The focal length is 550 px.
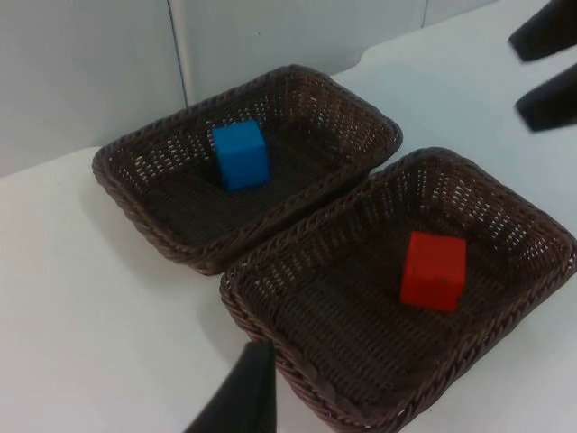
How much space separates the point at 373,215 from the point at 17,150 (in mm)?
406

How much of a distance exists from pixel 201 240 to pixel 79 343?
147mm

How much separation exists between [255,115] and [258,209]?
0.138 metres

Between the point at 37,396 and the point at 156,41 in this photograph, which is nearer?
the point at 37,396

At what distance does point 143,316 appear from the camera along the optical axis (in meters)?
0.522

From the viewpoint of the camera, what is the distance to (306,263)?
527mm

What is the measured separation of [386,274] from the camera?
539mm

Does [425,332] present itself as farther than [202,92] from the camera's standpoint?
No

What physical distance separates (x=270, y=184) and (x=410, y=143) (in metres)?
0.194

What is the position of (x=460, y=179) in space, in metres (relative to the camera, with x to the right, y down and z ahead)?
(0.172, -0.048, 0.568)

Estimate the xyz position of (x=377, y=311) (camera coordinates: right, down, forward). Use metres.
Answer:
(0.079, 0.078, 0.511)

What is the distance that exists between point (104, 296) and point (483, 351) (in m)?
0.348

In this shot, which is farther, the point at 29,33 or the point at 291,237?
the point at 29,33

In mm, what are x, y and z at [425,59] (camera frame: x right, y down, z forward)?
(193, -244, 809)

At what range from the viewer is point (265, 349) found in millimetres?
111

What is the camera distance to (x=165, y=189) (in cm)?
60.7

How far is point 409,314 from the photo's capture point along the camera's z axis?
510 millimetres

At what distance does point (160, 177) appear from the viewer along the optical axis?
611 mm

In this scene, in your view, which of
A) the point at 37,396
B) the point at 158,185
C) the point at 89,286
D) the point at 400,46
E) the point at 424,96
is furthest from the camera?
the point at 400,46

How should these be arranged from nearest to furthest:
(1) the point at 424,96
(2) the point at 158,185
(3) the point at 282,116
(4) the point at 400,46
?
(2) the point at 158,185 → (3) the point at 282,116 → (1) the point at 424,96 → (4) the point at 400,46

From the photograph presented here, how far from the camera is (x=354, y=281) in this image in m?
0.533

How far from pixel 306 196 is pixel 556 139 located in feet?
1.194

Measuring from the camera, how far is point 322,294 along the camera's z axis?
0.523 meters
